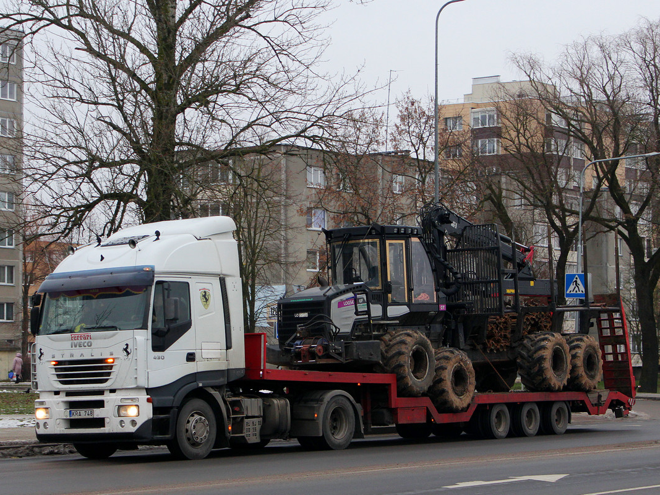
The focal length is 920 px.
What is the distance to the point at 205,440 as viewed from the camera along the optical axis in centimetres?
1382

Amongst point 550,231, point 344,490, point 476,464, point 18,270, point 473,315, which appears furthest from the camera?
point 18,270

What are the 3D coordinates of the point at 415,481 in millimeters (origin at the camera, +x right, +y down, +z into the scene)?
(1001, 2727, 10741)

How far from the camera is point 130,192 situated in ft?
72.1

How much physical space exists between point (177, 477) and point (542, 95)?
32.7m

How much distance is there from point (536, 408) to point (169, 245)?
9141 mm

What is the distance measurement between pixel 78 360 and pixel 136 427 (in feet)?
4.37

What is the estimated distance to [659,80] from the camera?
126 ft

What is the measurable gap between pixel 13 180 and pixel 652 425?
16.4 metres

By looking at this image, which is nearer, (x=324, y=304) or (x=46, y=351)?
(x=46, y=351)

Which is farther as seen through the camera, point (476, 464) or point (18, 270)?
point (18, 270)

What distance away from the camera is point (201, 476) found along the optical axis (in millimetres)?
11301

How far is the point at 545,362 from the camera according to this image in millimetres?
19060

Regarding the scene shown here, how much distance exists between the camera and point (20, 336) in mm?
64968

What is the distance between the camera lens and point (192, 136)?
22.6 metres

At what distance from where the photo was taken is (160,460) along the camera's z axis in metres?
13.9

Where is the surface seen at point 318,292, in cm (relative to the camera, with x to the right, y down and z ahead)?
(-20, 80, 1636)

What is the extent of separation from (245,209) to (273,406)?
1466 centimetres

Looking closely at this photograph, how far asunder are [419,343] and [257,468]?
519 cm

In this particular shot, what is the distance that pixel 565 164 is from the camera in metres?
59.5

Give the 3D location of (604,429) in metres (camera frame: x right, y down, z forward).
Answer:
(6.28, 4.16, 21.18)

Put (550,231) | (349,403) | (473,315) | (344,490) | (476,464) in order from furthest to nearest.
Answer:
1. (550,231)
2. (473,315)
3. (349,403)
4. (476,464)
5. (344,490)

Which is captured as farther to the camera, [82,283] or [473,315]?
[473,315]
